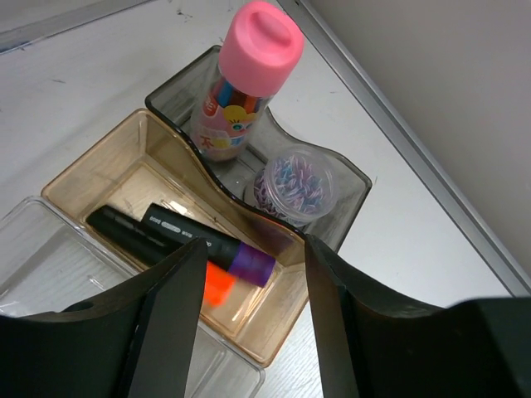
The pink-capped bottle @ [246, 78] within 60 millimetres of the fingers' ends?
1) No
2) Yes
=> 1) No
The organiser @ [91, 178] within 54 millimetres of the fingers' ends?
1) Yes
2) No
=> 2) No
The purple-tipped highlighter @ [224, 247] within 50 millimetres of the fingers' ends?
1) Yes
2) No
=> 2) No
